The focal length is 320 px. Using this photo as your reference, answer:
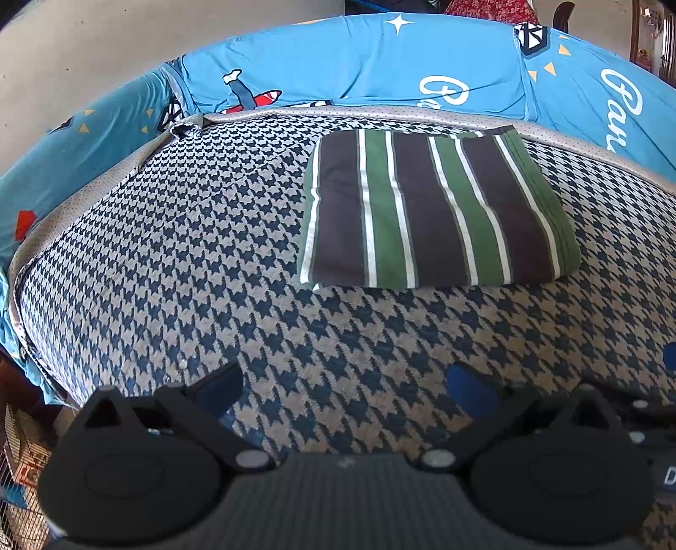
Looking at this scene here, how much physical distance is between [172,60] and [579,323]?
2.850ft

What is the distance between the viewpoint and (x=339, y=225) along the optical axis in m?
0.258

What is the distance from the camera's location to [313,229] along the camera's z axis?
261 millimetres

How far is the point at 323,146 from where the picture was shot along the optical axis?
12.27 inches

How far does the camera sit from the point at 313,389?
0.191 m

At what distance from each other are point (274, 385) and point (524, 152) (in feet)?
1.054

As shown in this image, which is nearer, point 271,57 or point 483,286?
point 483,286

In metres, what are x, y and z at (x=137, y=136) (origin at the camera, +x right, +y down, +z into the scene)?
(-0.429, -0.323, 0.488)

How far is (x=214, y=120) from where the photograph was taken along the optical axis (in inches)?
20.63

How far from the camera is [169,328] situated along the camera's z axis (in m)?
0.235

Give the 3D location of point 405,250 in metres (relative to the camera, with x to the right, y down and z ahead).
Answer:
(0.047, -0.032, 0.238)

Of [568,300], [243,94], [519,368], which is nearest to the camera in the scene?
[519,368]

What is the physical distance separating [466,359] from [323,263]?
126 mm

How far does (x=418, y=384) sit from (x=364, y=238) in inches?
4.79

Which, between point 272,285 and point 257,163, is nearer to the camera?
point 272,285

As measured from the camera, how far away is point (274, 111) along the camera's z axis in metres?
0.468

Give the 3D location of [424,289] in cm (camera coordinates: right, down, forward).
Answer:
(6.0, -0.2, 23.2)

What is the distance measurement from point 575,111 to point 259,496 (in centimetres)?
54.1

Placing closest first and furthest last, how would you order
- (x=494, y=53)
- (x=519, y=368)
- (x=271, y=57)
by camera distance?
(x=519, y=368)
(x=494, y=53)
(x=271, y=57)

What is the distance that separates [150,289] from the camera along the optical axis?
0.867 feet

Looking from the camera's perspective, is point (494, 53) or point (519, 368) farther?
point (494, 53)

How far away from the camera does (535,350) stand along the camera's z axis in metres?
0.186

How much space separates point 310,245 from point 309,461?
0.204 meters
